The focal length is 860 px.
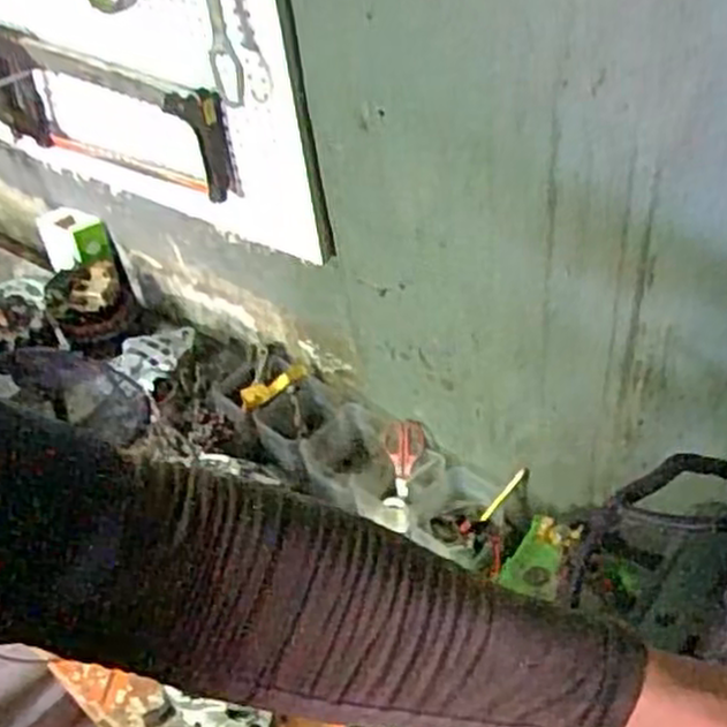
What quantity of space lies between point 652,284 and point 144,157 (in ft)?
2.07

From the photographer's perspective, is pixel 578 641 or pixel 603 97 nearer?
pixel 578 641

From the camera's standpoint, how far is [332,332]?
112.0 cm

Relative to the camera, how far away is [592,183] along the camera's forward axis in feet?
2.25

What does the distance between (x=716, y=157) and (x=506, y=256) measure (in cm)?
23.9

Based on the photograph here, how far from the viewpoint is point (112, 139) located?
1083 millimetres

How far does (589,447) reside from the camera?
0.90 metres

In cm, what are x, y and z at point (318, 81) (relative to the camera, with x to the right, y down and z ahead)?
(-4.0, -26.3, 82.5)

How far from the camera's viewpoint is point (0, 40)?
107.0 cm

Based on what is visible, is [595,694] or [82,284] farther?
[82,284]

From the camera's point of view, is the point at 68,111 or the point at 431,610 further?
the point at 68,111

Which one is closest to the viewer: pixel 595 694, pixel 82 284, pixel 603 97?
pixel 595 694

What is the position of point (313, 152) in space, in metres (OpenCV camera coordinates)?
(-0.049, -0.214, 0.899)

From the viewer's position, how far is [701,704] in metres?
0.33

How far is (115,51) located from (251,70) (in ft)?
0.59

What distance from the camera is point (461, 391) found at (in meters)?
0.99

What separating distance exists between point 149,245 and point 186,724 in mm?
685

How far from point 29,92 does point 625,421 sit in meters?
0.82

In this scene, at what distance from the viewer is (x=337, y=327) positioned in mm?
1096

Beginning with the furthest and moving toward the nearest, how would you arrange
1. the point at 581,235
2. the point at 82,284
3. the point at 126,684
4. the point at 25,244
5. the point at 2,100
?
1. the point at 25,244
2. the point at 82,284
3. the point at 2,100
4. the point at 126,684
5. the point at 581,235

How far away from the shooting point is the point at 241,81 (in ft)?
2.87

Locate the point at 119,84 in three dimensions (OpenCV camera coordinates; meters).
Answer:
(-0.261, -0.300, 0.974)

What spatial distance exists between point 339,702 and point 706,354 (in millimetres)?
507
